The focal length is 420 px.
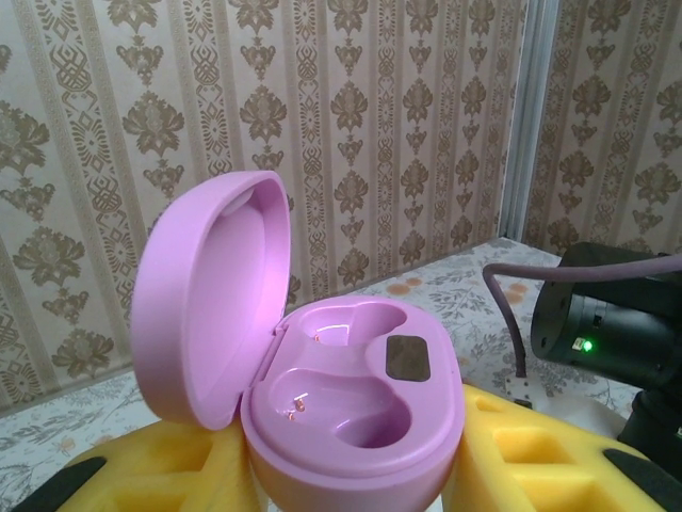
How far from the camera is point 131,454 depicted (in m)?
0.064

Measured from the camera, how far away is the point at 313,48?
0.572 meters

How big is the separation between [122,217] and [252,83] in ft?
0.775

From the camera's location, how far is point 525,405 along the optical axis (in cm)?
30.5

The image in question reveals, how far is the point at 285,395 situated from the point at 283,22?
572mm

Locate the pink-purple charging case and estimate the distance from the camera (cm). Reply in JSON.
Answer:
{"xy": [357, 427], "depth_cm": 7.3}

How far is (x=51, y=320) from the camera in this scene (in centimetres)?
49.9

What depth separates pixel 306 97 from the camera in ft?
1.935

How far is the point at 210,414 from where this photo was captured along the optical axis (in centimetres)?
6.6

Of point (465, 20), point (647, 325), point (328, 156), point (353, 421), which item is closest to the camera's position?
point (353, 421)

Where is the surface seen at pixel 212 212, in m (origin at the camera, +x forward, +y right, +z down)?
(0.060, -0.019, -0.006)

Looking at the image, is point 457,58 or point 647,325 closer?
point 647,325

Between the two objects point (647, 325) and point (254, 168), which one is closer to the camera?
point (647, 325)

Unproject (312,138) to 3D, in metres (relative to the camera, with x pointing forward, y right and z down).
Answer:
(0.617, -0.047, -0.176)

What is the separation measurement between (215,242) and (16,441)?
1.684 ft

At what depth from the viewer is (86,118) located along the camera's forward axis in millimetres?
454

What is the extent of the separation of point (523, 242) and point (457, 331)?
17.79 inches

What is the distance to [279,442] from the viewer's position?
6.3 cm
